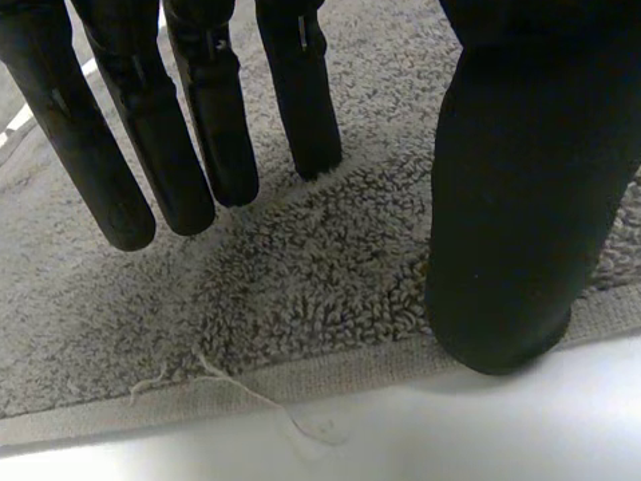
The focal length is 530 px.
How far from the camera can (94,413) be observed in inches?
5.02

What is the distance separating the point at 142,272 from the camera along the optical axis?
16.7 cm

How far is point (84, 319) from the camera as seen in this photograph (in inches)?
6.35

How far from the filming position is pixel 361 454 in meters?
0.094

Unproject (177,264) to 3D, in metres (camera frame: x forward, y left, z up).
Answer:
(0.162, 0.045, -0.008)

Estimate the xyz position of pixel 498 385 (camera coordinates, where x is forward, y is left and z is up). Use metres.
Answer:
(0.094, -0.032, -0.026)

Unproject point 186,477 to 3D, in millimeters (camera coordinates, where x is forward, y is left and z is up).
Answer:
(104, 28, -49)

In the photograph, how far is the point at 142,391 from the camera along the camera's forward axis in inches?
5.00

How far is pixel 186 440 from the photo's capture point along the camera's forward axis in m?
0.111

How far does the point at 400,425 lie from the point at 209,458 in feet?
0.134

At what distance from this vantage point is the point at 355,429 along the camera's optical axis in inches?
3.87

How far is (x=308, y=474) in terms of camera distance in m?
0.095

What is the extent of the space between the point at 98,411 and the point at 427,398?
8.3 centimetres

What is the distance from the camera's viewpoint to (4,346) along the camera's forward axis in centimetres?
16.9

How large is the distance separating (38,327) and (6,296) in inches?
1.53
